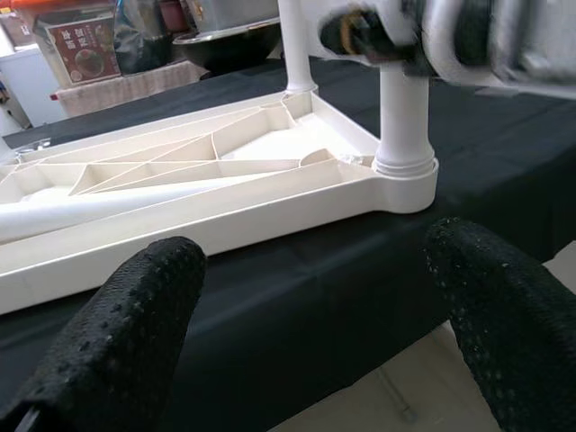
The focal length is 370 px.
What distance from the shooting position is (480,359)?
7.5cm

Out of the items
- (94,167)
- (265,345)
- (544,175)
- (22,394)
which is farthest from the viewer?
(94,167)

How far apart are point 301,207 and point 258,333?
0.097 m

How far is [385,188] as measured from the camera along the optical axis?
0.940ft

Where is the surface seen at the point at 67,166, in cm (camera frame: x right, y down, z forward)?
(-28.3, -6.2, 46.1)

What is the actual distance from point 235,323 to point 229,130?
0.310 m

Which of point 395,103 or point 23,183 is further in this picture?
point 23,183

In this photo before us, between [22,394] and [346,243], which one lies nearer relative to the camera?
[22,394]

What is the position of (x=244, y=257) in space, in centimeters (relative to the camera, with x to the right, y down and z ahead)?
(-3.5, 3.2, 28.0)

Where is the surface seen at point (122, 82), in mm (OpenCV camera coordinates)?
(-587, -468, 1278)

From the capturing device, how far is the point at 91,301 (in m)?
0.068

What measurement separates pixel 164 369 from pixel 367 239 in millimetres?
219

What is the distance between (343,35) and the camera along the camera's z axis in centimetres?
21.7

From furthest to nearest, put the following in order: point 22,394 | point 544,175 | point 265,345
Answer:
point 544,175 > point 265,345 > point 22,394

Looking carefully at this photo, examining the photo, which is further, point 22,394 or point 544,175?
point 544,175

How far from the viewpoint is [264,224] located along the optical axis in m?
0.278

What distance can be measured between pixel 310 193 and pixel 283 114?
270 millimetres

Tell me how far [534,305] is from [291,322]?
0.189 meters

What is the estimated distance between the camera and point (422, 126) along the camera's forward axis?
26.8 centimetres

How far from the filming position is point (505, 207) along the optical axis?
11.88 inches

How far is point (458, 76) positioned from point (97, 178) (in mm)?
416

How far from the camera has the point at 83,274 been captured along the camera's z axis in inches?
10.13

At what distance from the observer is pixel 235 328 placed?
0.229m
